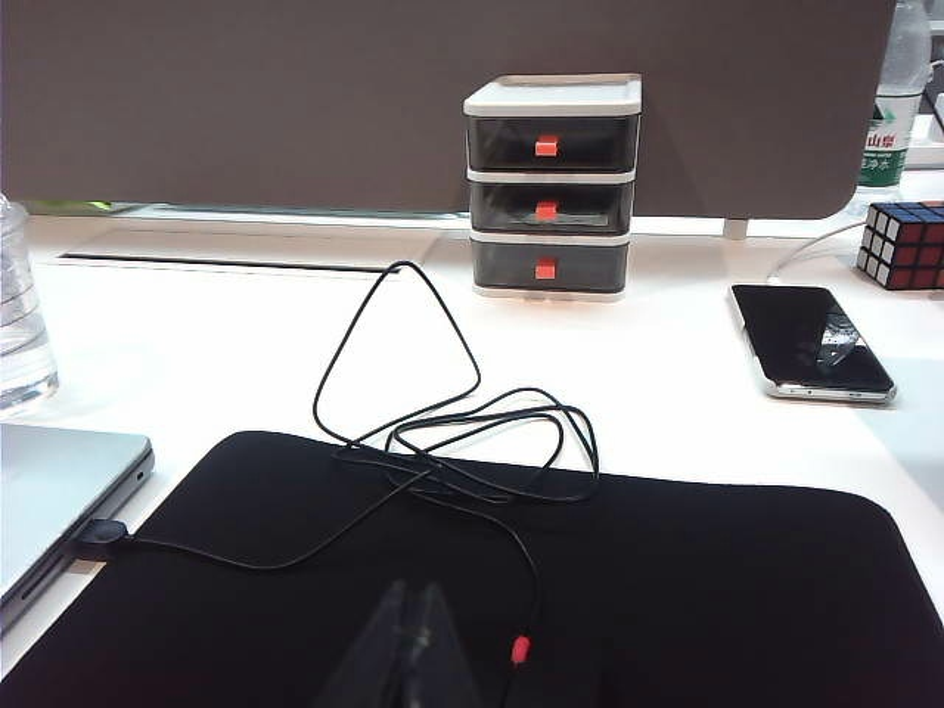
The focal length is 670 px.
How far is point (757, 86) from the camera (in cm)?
59.6
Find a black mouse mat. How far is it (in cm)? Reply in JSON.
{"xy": [708, 592], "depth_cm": 28.1}
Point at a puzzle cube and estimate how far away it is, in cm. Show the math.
Location: (903, 244)
Edges: (899, 202), (899, 289)
Size in pixels = 289 - 202 = 87 px
Physical size: about 7.2 cm
Depth = focal length * physical size / size in pixels = 670 * 7.2 / 87 = 55.4 cm
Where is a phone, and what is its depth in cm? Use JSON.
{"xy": [810, 344], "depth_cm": 45.6}
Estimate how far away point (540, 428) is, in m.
0.397
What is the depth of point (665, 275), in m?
0.596
